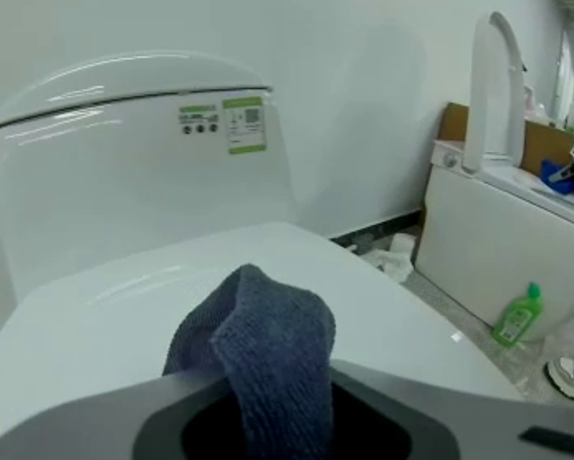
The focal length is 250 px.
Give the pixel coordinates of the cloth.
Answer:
(277, 356)

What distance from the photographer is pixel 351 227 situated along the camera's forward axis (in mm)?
1033

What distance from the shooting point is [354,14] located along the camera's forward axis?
0.61 m

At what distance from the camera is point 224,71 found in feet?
0.92

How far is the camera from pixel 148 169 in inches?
10.69

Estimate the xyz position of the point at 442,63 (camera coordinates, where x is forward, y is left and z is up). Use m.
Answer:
(0.873, -0.674, 0.733)

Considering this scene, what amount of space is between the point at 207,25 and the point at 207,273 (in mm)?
568

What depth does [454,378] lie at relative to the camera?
134mm

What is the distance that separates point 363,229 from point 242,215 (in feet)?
2.71

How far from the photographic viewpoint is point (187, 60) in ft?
0.85

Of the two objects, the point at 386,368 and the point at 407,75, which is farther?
the point at 407,75

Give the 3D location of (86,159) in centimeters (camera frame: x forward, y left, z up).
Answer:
(23.0, 22.2, 8.0)

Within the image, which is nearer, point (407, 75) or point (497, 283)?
point (497, 283)

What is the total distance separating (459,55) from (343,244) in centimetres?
106.7

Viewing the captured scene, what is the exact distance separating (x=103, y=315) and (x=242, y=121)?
268mm

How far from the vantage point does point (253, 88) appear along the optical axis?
300mm

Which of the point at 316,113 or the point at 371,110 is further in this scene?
the point at 371,110

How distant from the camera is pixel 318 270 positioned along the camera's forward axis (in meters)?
0.22
